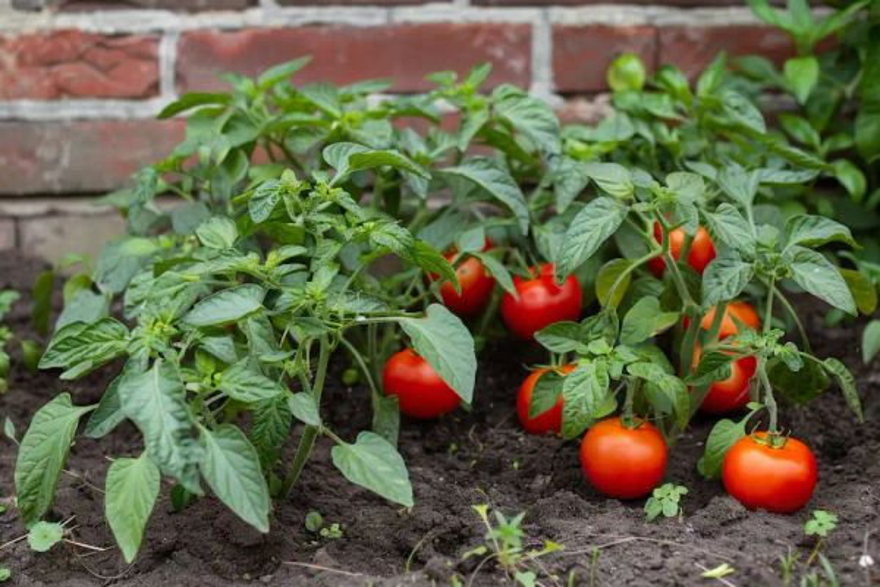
Is the camera closer to the spot at pixel (267, 55) than to the ripe red tomato at (770, 474)?
Answer:
no
How much distance separates the camera from the green leaf at (44, 455)? Answer in a sentence.
Answer:
Along the camera's viewing axis, the green leaf at (44, 455) is 1.19 metres out.
Between the tomato stem at (308, 429) and the spot at pixel (33, 157), which is at greater depth? Answer in a sentence.
Answer:
Of the tomato stem at (308, 429) and the spot at pixel (33, 157), the one with the larger depth is the spot at pixel (33, 157).
How far does the camera sit from the spot at pixel (38, 91)? Answer in a sentence.
Answer:
The camera is separated from the spot at pixel (38, 91) by 1.64 metres.
How far from the camera would you say the spot at pixel (505, 248) is? Answer in a sentence.
Answer:
In this image, the depth of the spot at pixel (505, 248) is roughly 1.47 metres.
Estimate the true distance between the ripe red tomato at (770, 474) and the tomato stem at (308, 429). Answer in a sentence.
Answer:
The actual distance between the ripe red tomato at (770, 474) and the tomato stem at (308, 429) is close to 0.34 metres.
Compute the norm of the vector from the spot at pixel (38, 91) to the green leaf at (44, 455). Answer in a sentence.
Answer:
The estimated distance from the green leaf at (44, 455) to the spot at pixel (38, 91) is 0.56 metres.
